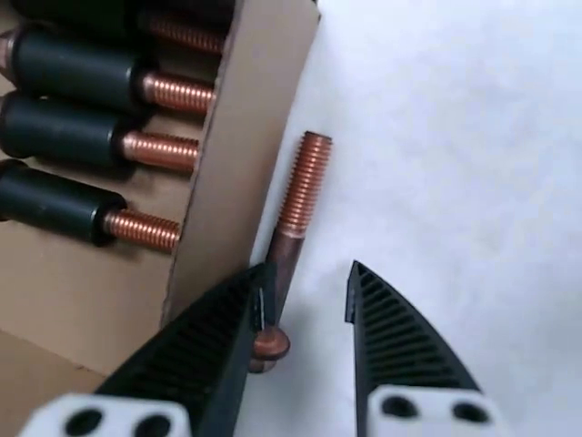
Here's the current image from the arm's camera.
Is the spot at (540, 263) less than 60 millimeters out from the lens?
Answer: Nope.
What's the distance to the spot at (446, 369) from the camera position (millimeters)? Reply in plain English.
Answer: The distance between the lens and the spot at (446, 369) is 88 millimeters.
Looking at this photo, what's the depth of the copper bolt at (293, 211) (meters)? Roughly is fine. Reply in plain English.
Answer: The camera is separated from the copper bolt at (293, 211) by 0.13 meters.
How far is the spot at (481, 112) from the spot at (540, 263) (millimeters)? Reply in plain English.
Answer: As the crow flies, the spot at (481, 112) to the spot at (540, 263) is 48 millimeters.
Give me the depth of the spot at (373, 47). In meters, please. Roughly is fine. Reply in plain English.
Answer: From the lens, the spot at (373, 47) is about 0.12 meters away.
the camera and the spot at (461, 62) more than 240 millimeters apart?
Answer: Nope.
